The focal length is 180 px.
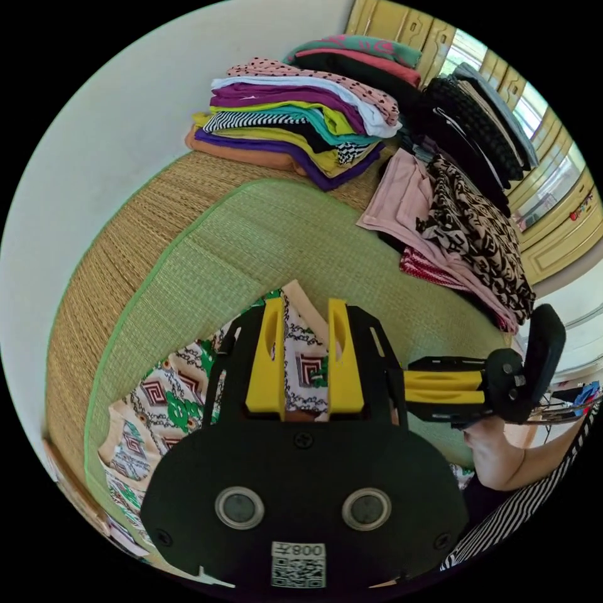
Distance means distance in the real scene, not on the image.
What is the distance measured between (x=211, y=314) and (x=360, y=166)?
476 millimetres

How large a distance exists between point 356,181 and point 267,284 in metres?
0.366

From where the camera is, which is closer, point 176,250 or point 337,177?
point 176,250

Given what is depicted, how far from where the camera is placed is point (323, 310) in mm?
267

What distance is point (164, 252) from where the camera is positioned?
0.817 feet

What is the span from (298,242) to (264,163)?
0.768 ft

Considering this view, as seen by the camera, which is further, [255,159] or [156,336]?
[255,159]

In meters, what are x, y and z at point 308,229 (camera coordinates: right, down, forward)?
(0.005, -0.141, 0.304)

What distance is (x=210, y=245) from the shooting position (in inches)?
10.44

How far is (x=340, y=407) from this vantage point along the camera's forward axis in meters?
0.062

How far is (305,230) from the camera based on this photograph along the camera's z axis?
0.993ft

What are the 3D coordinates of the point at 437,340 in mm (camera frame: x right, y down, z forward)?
(259, 65, 285)

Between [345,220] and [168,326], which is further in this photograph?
[345,220]

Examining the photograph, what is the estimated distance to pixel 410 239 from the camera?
11.87 inches

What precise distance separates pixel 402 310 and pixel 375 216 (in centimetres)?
20.7

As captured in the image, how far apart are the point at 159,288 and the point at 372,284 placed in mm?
366

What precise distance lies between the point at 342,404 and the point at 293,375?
0.589 ft

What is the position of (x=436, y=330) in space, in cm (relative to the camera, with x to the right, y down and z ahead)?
(25.9, 4.7, 29.1)

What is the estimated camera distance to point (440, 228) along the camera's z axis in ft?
0.848

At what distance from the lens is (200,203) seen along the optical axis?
11.39 inches

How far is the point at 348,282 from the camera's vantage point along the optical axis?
0.288m
